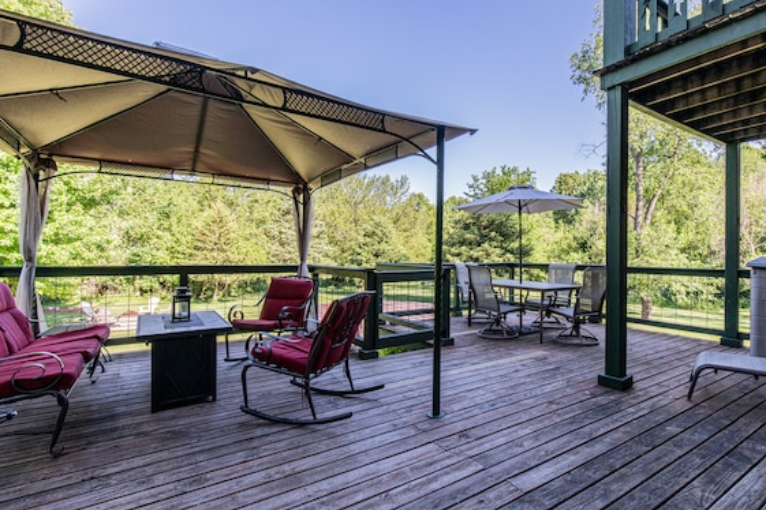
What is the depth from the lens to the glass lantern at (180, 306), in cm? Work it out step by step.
Opposite edges: (182, 286), (180, 322)
Actual size across the line of sight ≈ 31.9 cm
Size in pixels = sqrt((182 - 180)^2 + (322 - 286)^2) = 36 px
Focal length ≈ 420 px
Depth = focal length * actual size / size in pixels = 420 * 31.9 / 36 = 372.2 cm
